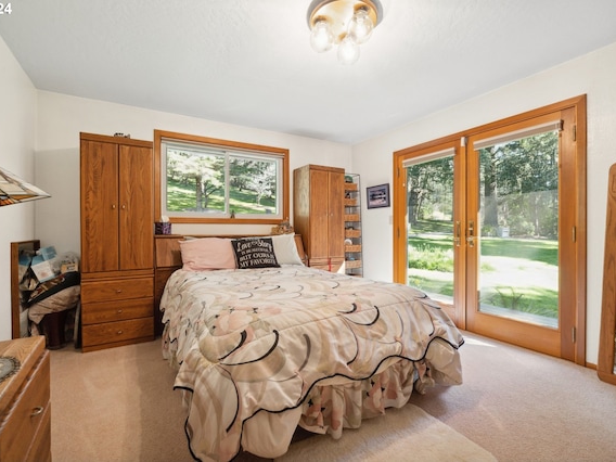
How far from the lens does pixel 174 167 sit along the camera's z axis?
140 inches

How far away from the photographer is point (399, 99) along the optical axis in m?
3.09

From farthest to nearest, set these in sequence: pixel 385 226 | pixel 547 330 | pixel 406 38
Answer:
pixel 385 226 > pixel 547 330 > pixel 406 38

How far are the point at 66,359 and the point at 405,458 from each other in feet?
8.67

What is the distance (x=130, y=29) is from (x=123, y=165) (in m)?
1.20

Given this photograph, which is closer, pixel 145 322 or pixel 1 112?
pixel 1 112

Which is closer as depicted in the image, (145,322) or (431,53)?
(431,53)

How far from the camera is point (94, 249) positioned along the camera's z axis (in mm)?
2676

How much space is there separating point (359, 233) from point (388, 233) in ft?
1.73

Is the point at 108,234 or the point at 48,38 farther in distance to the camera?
the point at 108,234

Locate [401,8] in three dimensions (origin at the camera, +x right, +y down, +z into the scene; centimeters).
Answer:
(56, -133, 179)

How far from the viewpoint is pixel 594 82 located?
2.28 metres

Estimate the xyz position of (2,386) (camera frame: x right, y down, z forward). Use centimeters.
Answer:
(-77, 39, 76)

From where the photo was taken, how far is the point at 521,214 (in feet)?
9.08

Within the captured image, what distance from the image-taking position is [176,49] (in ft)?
7.33

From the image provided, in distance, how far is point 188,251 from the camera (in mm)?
3023

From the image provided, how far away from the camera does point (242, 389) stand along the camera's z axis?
120 cm

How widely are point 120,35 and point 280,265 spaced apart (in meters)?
2.34

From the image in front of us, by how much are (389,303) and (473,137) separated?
2285 mm

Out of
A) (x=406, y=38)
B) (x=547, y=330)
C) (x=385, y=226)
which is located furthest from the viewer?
(x=385, y=226)

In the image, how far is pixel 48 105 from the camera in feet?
9.59

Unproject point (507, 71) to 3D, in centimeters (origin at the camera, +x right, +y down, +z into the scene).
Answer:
(170, -136, 255)

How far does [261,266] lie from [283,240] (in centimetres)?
50
